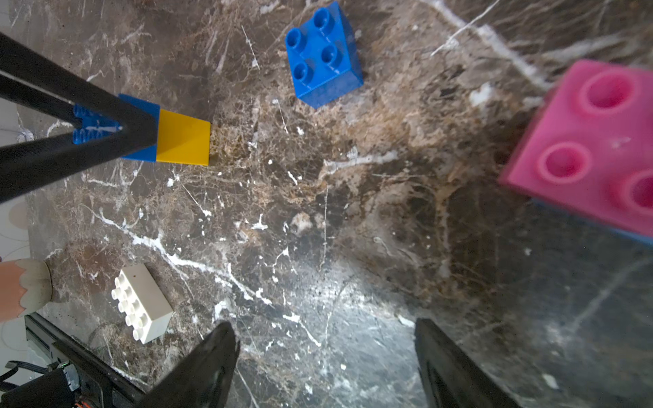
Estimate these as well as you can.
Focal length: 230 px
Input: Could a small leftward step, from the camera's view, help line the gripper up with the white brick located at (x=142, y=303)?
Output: yes
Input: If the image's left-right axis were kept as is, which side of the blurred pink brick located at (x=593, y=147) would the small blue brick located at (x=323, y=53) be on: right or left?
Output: left
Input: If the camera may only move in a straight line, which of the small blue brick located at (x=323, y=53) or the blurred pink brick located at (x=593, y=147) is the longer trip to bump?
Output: the small blue brick
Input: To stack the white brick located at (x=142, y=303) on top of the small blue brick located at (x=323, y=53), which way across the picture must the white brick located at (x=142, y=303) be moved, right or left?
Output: right
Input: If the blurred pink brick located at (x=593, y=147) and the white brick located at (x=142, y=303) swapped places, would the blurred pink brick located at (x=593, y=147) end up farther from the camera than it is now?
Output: yes
